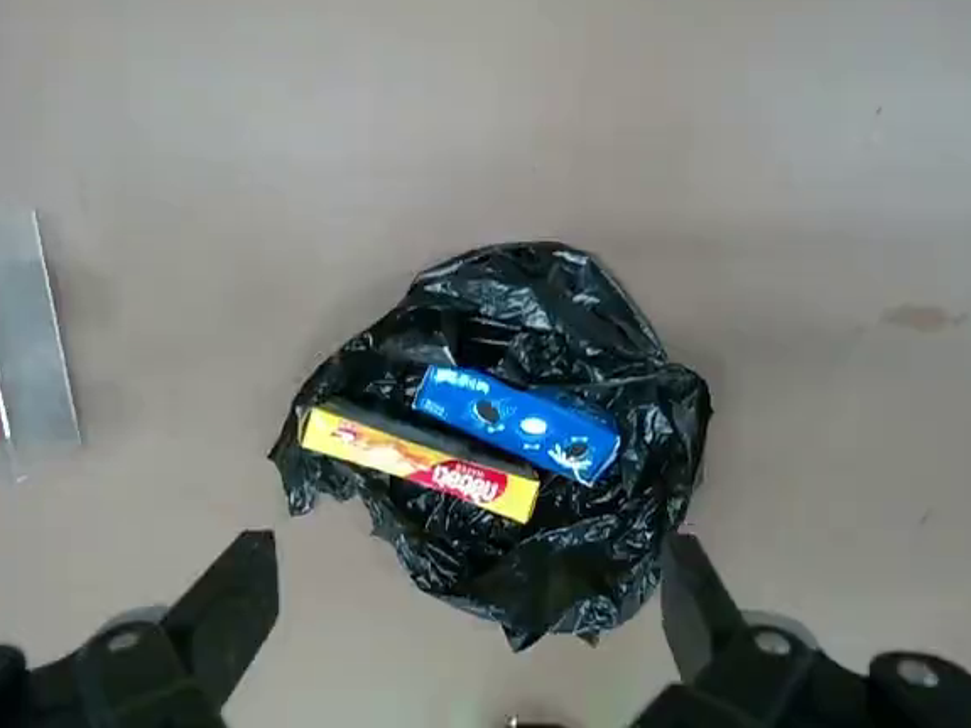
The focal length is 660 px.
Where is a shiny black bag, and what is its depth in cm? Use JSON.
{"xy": [532, 315], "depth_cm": 51.2}
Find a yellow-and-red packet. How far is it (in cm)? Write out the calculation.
Pixel: (499, 487)
Opposite edges: (304, 418), (535, 497)
Apparent size = √((535 − 304)² + (497 − 418)²) = 244 px
Actual size ≈ 20.3 cm
Depth = focal length × actual size ÷ apparent size = 660 × 20.3 ÷ 244 = 54.9 cm
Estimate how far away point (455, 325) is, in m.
0.513
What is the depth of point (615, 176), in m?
0.572
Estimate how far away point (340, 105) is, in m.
0.562
